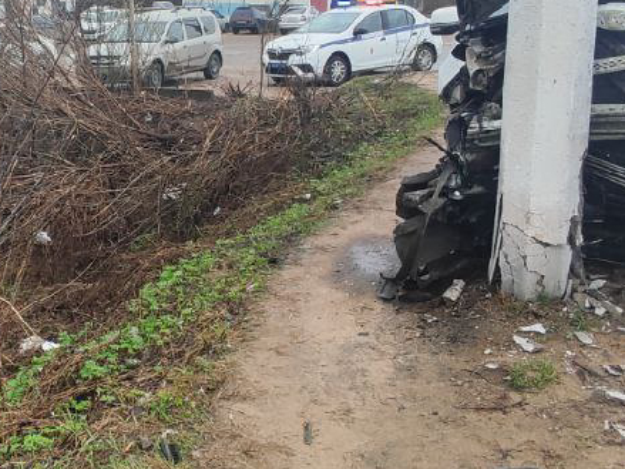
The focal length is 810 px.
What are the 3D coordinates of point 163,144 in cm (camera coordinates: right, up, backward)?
(-176, 105, -936)

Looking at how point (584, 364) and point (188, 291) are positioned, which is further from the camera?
point (188, 291)

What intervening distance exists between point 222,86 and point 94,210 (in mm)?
6806

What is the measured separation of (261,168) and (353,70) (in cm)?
934

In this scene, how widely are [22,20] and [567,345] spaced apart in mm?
7158

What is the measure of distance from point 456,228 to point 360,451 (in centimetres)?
216

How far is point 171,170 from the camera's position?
8863 millimetres

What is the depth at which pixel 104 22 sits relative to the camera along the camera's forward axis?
11161 millimetres

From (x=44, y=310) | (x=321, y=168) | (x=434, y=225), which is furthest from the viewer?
(x=321, y=168)

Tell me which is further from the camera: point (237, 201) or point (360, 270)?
point (237, 201)

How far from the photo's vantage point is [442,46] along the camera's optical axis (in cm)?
2124

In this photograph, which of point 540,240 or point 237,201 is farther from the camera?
point 237,201

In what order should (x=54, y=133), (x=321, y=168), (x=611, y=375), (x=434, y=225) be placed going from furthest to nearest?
(x=321, y=168), (x=54, y=133), (x=434, y=225), (x=611, y=375)

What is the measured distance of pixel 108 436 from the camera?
384 cm

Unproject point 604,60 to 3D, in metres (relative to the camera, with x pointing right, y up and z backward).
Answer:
(1.77, 1.12, -5.58)

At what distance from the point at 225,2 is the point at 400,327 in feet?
154

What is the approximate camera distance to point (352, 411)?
168 inches

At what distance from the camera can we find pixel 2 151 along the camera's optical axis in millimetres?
6329

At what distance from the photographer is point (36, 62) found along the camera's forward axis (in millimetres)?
9202

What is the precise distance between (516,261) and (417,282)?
62 centimetres

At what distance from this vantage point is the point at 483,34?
6.32 metres

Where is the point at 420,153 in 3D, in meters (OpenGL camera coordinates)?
(1.30, 1.07, -10.96)

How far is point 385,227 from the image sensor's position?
7631 mm
